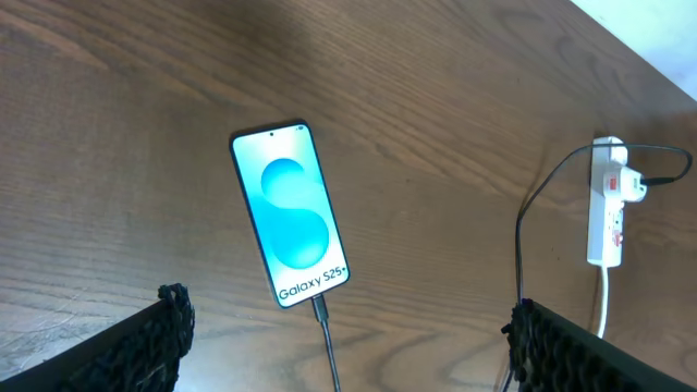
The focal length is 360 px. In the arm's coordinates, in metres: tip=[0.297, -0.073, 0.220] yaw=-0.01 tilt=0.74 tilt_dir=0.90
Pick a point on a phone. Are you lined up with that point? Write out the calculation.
Phone: pixel (272, 148)
Spot straight below the gripper: (214, 259)
Error right in the image ≈ 0.042 m
Error up in the image ≈ 0.096 m
Image right, in the arm's axes = (cos(yaw), sin(yaw)) = (cos(-0.01), sin(-0.01)) = (1.000, -0.010)
Image up, in the arm's axes = (-sin(yaw), cos(yaw)) = (0.010, 1.000)
Move = error right · image right + error up · image up = 0.042 · (1.000, -0.010) + 0.096 · (0.010, 1.000) = (0.043, 0.096) m
Target = tip + move = (0.297, -0.073) + (0.043, 0.096) = (0.340, 0.023) m
Length of the move = √(0.043² + 0.096²) = 0.105 m
Lined up (within 0.02 m)? 0.105 ≥ 0.02, so no
